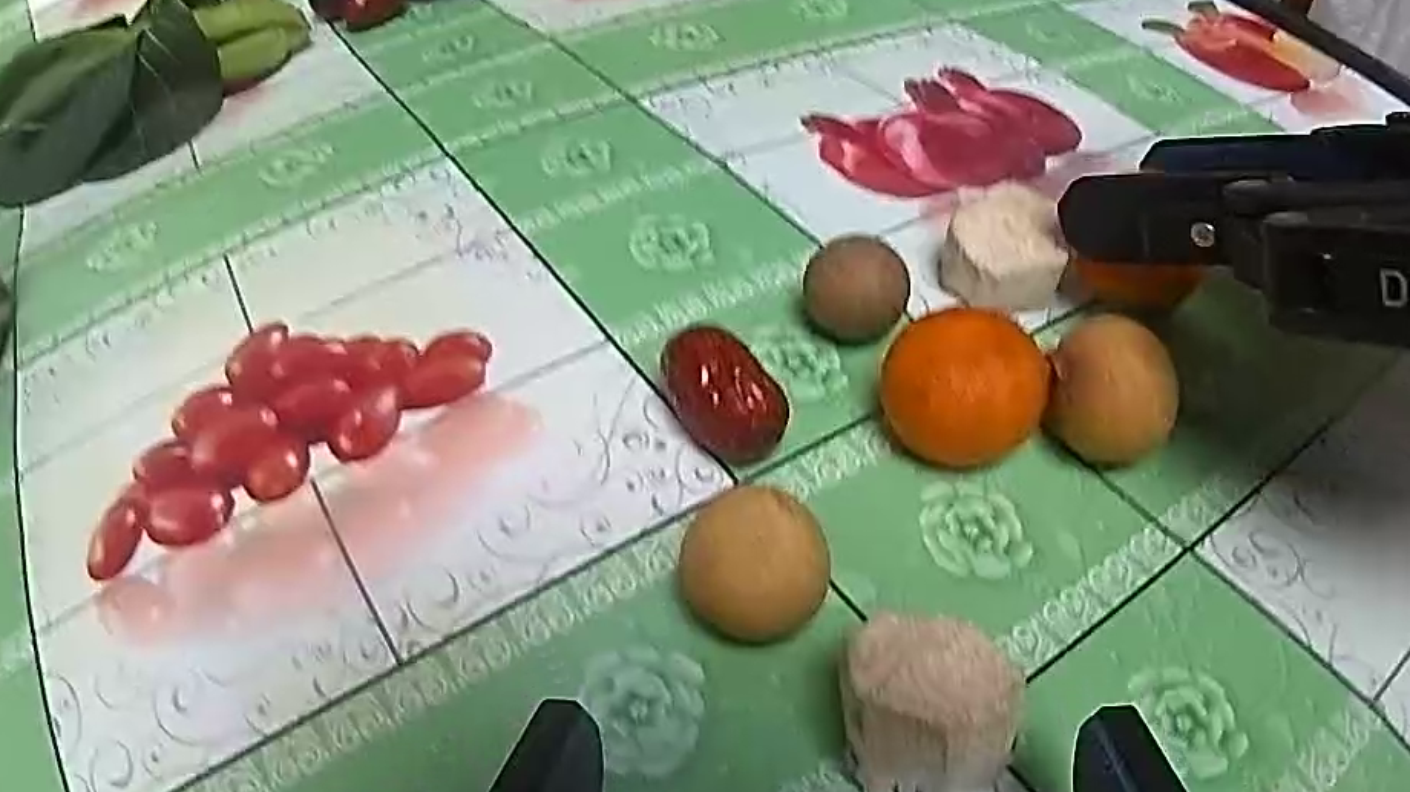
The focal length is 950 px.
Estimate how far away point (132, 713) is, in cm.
12.7
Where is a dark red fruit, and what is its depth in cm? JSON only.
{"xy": [722, 394], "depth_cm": 16.3}
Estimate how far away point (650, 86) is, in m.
0.265
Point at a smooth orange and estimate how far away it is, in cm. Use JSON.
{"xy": [961, 380], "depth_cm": 16.3}
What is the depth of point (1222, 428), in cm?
19.0
